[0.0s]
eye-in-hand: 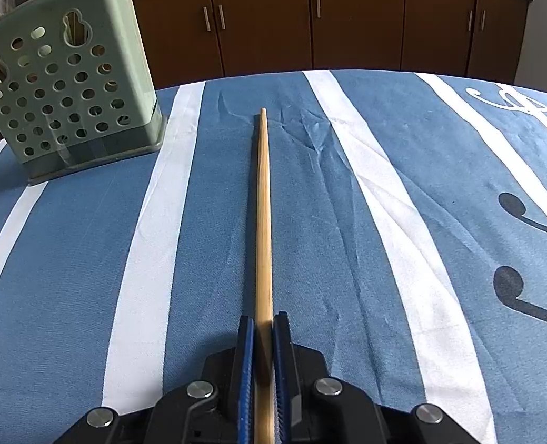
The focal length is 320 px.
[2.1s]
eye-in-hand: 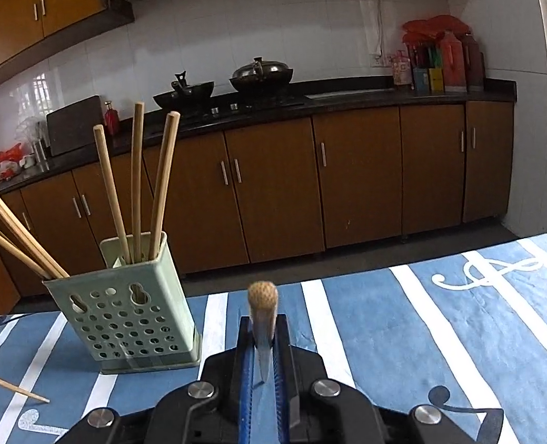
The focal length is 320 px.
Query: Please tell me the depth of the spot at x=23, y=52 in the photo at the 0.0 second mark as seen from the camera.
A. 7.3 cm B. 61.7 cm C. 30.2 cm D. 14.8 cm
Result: D. 14.8 cm
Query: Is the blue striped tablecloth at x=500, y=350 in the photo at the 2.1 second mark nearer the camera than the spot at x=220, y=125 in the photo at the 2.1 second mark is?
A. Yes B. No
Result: A. Yes
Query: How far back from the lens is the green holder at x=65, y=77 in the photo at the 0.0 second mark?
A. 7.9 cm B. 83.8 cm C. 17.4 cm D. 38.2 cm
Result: C. 17.4 cm
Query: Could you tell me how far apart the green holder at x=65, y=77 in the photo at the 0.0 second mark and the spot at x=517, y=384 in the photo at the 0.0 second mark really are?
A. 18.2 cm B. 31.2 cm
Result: B. 31.2 cm
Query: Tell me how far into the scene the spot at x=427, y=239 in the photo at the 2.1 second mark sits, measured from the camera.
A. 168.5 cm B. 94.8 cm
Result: A. 168.5 cm
